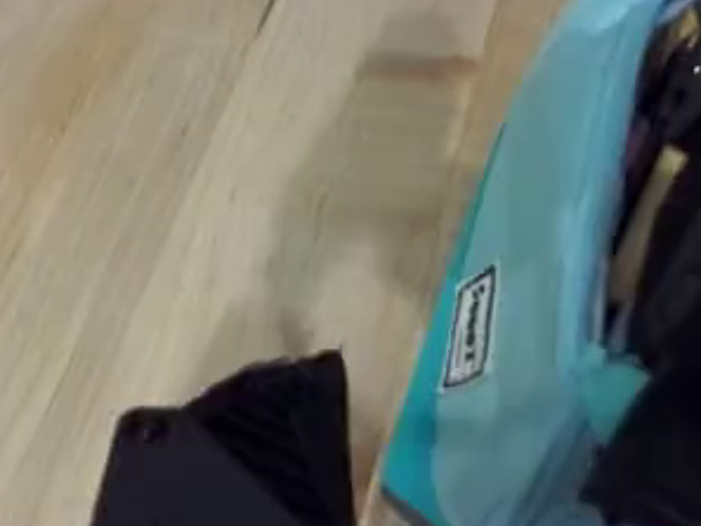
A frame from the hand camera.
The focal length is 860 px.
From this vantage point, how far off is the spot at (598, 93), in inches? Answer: 7.8 inches.
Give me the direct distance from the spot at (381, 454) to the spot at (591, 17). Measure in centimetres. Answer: 13.3 centimetres.
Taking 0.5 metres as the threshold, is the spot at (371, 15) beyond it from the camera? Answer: No.
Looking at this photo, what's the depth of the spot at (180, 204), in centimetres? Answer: 31.1 centimetres.
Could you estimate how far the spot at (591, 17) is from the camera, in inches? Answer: 8.0 inches.
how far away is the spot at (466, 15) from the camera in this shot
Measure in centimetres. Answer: 35.6 centimetres.
